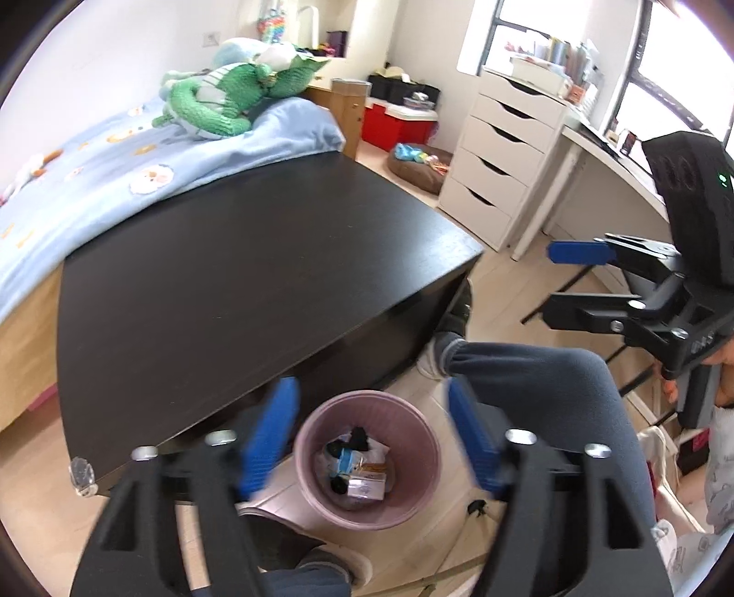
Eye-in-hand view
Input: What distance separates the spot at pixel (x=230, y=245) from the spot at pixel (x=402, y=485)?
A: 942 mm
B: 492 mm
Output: B
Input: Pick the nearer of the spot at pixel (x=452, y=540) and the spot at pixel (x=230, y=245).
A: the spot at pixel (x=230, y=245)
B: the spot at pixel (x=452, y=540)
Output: A
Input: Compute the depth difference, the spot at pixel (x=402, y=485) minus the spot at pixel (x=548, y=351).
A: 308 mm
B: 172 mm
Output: B
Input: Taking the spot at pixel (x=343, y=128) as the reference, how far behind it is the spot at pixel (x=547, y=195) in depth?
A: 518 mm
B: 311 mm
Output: B
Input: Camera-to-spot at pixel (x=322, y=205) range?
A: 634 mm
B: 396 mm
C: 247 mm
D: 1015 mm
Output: B
